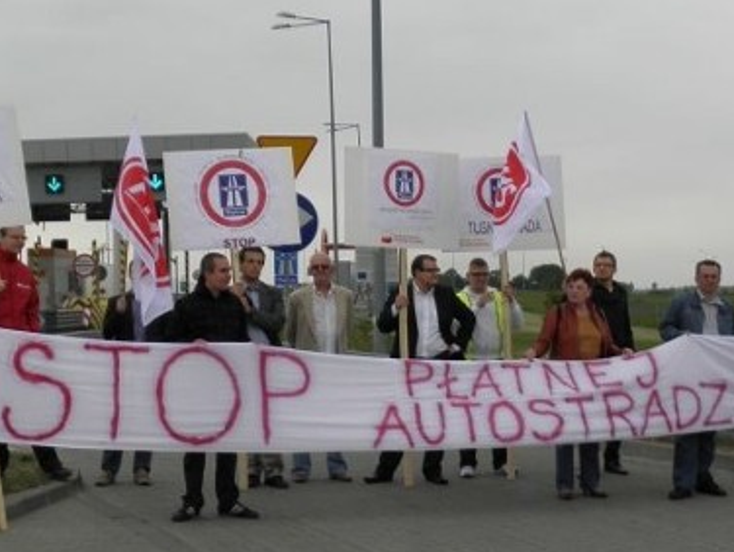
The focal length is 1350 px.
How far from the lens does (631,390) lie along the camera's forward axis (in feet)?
37.8

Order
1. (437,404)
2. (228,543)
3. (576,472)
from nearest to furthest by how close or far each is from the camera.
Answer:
(228,543), (437,404), (576,472)

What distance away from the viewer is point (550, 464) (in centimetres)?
1394

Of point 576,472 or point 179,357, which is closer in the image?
point 179,357

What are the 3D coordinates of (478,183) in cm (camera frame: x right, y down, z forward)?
(114, -96, 1411)

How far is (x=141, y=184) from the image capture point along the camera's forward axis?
41.3ft

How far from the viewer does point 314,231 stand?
18.4m

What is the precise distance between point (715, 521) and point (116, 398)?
178 inches

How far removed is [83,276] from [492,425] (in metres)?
28.9

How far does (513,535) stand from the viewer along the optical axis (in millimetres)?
9604

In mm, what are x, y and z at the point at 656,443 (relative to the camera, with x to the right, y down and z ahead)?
(3096, 1794, 14952)

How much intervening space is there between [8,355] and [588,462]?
192 inches

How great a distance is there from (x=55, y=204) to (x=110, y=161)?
2913 mm

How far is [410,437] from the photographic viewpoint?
11.2m

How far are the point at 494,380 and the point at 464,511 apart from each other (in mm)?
1244

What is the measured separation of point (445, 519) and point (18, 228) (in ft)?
13.0

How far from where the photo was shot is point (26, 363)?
9.93m

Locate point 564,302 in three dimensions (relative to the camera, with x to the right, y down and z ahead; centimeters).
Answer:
(171, 23, 1202)

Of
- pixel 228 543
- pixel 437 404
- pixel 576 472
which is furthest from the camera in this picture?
pixel 576 472

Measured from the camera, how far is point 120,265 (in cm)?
2623

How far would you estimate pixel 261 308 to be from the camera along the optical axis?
38.6 ft

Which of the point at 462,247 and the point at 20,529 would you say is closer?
the point at 20,529

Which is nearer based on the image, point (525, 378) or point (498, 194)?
point (525, 378)
